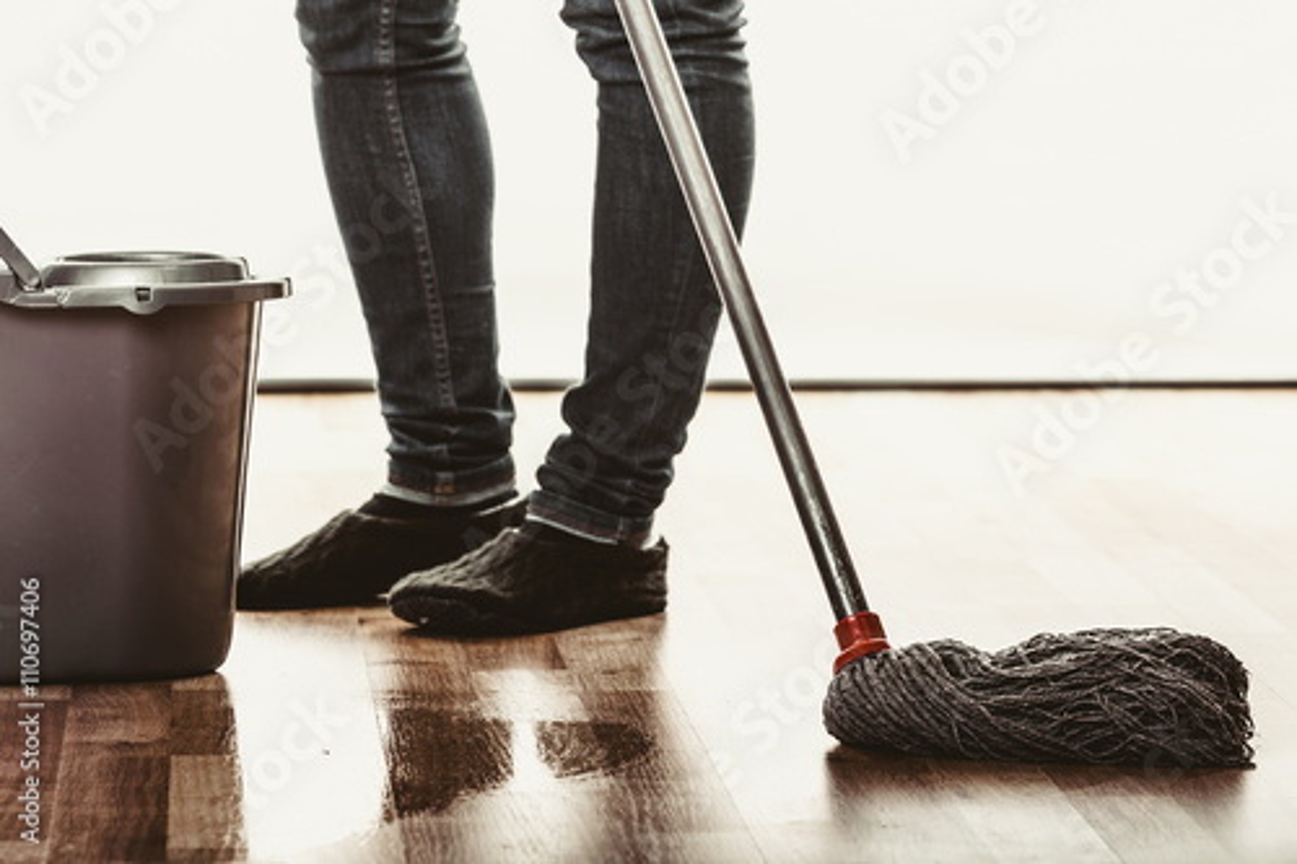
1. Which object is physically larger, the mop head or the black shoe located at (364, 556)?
the mop head
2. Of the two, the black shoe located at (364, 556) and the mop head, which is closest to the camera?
the mop head
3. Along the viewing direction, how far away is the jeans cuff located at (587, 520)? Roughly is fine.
about 2.8 m
